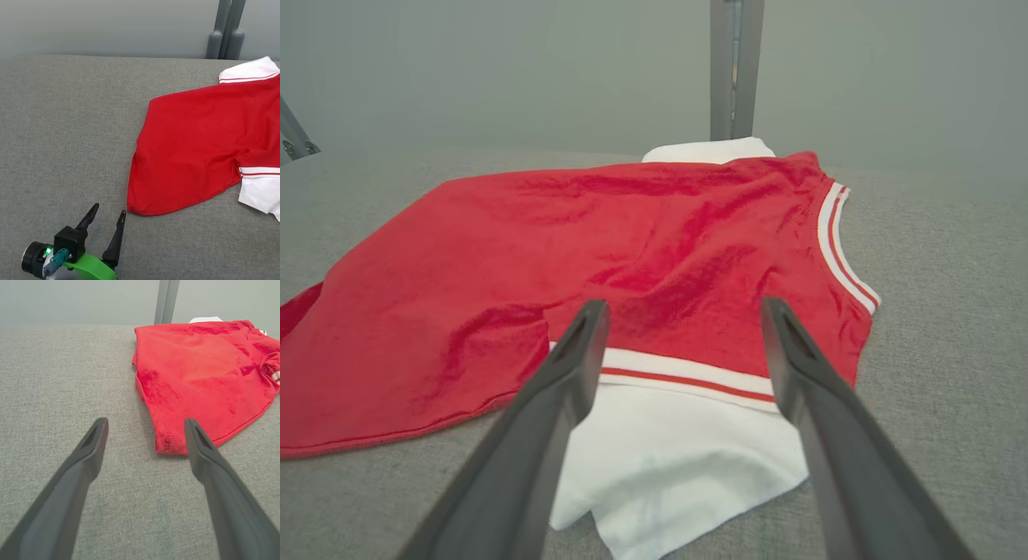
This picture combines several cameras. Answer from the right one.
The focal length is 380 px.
Prompt: Does the camera see pixel <472, 344> from a shorter distance than the garment at <609, 232>? Yes or no?
Response: Yes.

Prompt: Range to pixel <484, 128>, in cm? Tell me briefly.
Response: It's roughly 78.6cm from the lens.

Prompt: What's the distance to pixel <914, 220> from the camera position, in cm? Tell me briefly.
Response: Roughly 30.4cm from the viewpoint.

Prompt: Of pixel <387, 426> and pixel <823, 462>, which lies nearer to the camera? Tell me briefly.
Response: Looks like pixel <823, 462>.

Prompt: Tell me the distance from the viewpoint to pixel <647, 373>. Report lengths in cm. Tell me briefly.
Response: Estimated at 20.9cm.

Prompt: What distance is pixel <828, 70> from the camera at, in cm? Tell me briefly.
Response: 56.6cm or so.

Prompt: From the garment at <609, 232>, how far is pixel <823, 462>, in cm? Tell me briefly.
Response: They're about 25.6cm apart.

